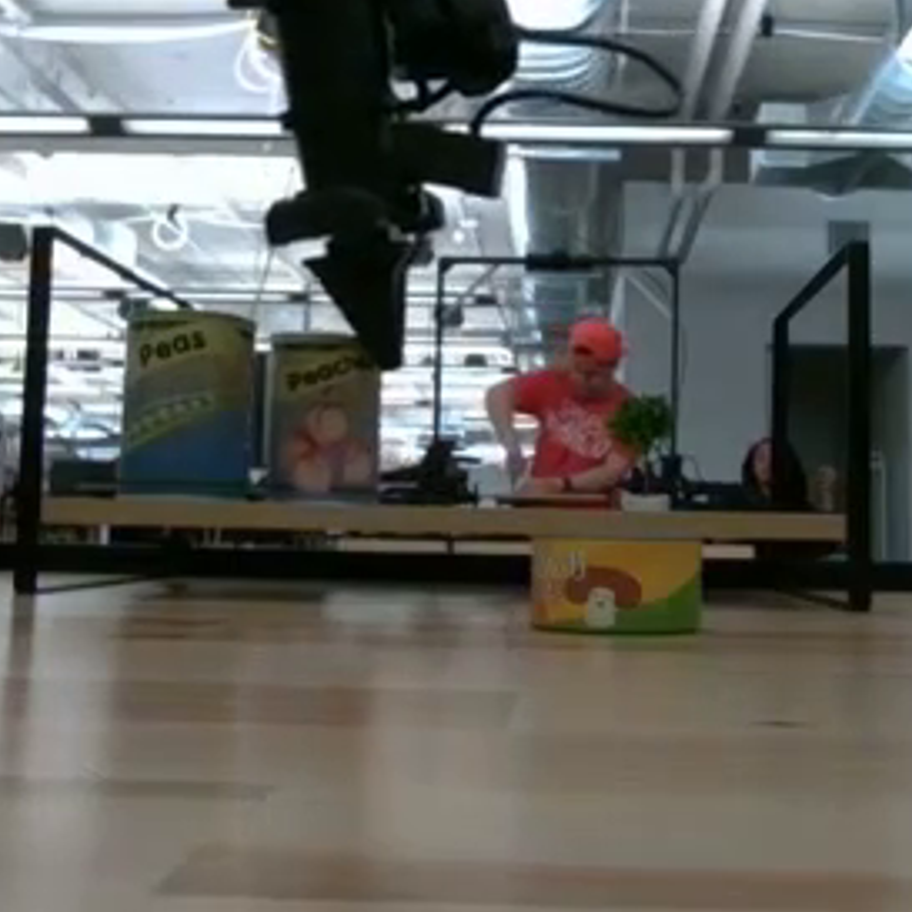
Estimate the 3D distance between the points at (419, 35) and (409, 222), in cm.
13.1
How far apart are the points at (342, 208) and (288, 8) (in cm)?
13.0
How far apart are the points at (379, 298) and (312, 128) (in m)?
0.096
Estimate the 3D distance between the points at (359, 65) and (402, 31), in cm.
4.1
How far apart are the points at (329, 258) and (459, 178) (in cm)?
8.1
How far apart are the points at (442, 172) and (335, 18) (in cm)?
9.5
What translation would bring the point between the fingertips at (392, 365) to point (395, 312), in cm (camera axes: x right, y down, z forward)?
0.4, -2.9, -1.5
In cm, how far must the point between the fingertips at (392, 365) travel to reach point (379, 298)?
4.2
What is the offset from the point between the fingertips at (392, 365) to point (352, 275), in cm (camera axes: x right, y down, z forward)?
-1.8, -4.8, -2.4
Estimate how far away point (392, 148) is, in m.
0.575
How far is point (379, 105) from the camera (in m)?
0.576
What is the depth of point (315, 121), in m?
0.576
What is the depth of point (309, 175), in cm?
58.8
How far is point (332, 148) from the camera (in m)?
0.577
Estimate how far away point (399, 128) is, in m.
0.581
